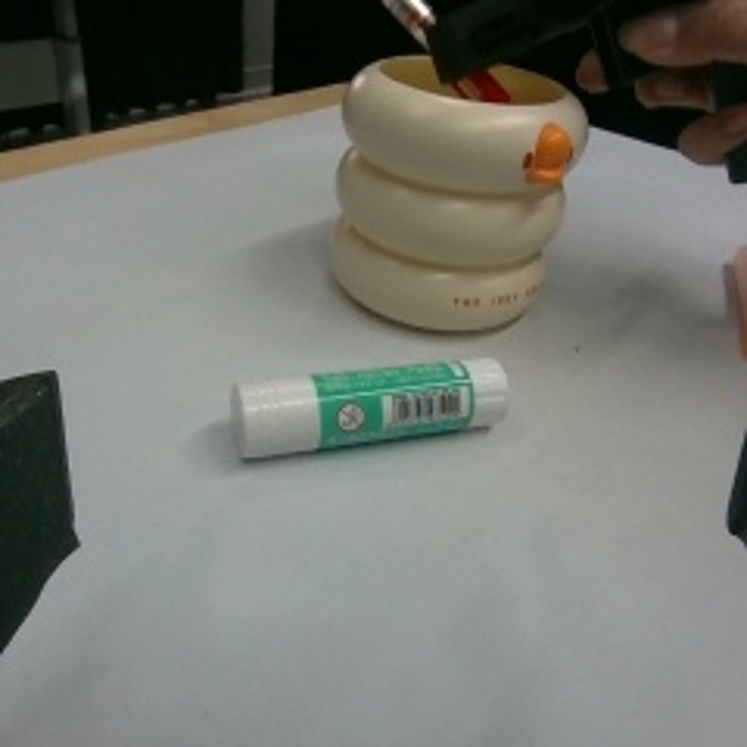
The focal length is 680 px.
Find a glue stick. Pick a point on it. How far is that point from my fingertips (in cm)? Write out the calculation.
Where the fingertips would meet: pixel (393, 419), depth ≈ 11.4 cm
Glue stick: pixel (325, 412), depth ≈ 22.1 cm
Ahead = object depth - fingertip depth = 22.1 - 11.4 = 10.7 cm
Right of the fingertips ≈ -1.3 cm
Down from the fingertips ≈ 0.5 cm
Straight-line distance = √(ahead² + right² + down²) = √(10.7² + (-1.3)² + 0.5²) = 10.8 cm
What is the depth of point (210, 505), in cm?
21.1
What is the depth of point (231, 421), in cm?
22.9
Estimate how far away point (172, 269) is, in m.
0.329
